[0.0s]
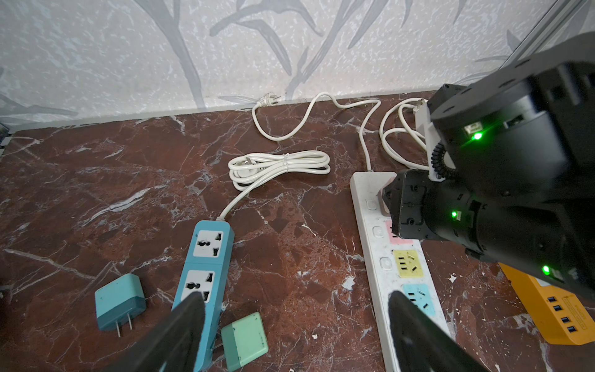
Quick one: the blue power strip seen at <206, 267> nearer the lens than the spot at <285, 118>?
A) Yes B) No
A)
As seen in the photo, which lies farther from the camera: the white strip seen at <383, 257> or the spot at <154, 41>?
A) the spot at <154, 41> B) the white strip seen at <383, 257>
A)
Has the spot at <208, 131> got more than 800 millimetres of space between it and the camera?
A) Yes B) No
B)
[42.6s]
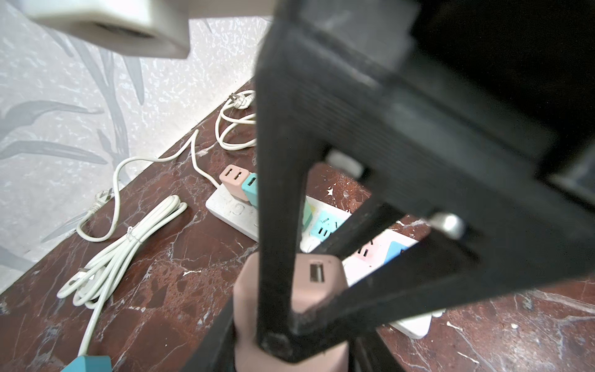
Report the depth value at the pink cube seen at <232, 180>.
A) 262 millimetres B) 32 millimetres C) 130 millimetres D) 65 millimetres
A)
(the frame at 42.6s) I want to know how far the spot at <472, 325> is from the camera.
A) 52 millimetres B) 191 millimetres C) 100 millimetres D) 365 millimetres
B)
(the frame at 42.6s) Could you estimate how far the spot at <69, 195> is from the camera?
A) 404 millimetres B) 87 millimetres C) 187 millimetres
A)
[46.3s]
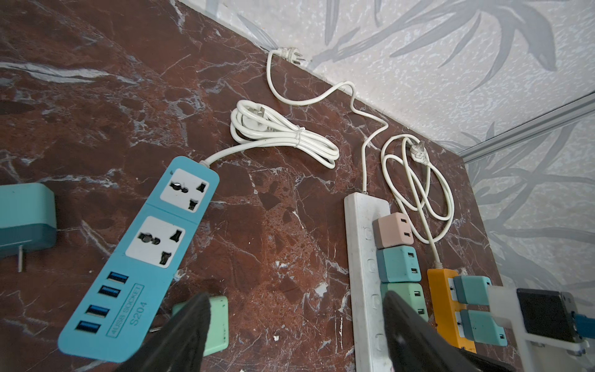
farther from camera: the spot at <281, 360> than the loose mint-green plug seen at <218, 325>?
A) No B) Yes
B)
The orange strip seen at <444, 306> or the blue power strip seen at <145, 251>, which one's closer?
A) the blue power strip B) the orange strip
A)
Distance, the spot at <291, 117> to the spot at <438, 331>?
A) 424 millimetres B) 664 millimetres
A)
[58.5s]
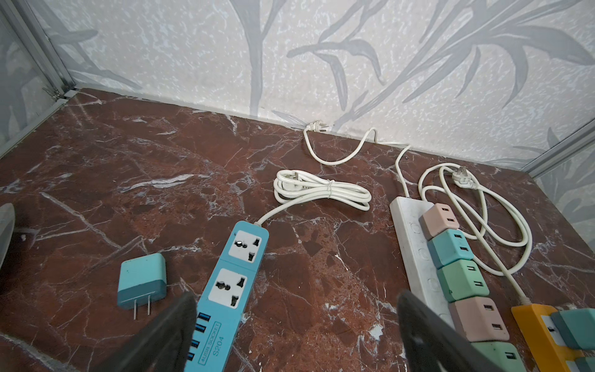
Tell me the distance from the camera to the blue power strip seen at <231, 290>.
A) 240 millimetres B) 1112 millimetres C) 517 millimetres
A)
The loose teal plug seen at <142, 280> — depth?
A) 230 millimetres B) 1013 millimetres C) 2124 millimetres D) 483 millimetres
A)
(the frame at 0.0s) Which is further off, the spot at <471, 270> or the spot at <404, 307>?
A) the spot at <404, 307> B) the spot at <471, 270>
B)
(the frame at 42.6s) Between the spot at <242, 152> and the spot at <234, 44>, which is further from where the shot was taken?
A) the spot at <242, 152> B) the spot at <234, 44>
B)
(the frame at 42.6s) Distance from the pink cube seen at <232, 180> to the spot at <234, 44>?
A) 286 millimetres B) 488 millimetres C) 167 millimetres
B)
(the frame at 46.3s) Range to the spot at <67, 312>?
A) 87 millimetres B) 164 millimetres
B)
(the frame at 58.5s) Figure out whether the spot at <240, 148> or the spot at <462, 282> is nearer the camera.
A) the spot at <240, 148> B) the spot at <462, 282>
B)
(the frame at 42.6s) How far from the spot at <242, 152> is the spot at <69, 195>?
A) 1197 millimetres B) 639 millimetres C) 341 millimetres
C)
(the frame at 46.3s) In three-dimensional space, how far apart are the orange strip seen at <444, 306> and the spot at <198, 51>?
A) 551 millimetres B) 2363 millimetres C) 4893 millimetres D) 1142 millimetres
A)
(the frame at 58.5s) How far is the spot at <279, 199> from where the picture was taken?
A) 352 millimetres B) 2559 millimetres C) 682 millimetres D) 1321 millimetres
A)
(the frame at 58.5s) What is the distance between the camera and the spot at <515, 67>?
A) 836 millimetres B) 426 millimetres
B)
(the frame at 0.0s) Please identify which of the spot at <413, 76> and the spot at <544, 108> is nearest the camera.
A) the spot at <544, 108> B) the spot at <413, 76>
A)
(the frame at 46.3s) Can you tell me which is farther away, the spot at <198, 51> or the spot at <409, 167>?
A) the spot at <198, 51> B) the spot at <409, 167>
B)
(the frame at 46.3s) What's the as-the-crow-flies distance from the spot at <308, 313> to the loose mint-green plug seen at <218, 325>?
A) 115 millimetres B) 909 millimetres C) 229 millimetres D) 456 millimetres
A)
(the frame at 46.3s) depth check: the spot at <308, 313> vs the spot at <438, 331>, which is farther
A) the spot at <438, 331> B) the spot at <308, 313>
A)
